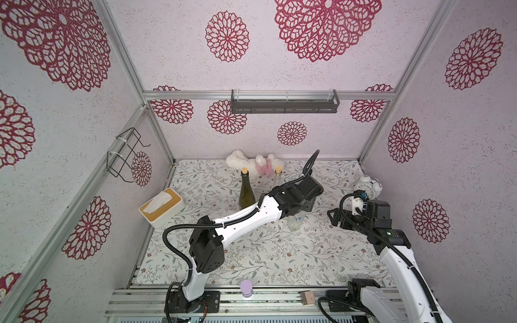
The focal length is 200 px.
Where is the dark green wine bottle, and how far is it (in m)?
(245, 193), 0.819 m
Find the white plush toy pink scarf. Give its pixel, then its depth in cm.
(261, 166), 105.5 cm
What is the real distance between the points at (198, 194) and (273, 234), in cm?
45.9
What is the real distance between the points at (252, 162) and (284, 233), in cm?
40.3
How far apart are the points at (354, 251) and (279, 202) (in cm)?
55.9
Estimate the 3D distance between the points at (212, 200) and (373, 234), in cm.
75.1
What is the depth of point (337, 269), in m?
0.838
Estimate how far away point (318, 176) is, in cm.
116.0
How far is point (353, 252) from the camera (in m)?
0.880
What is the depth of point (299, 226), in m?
0.949
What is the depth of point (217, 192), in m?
1.082
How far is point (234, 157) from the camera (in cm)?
107.6
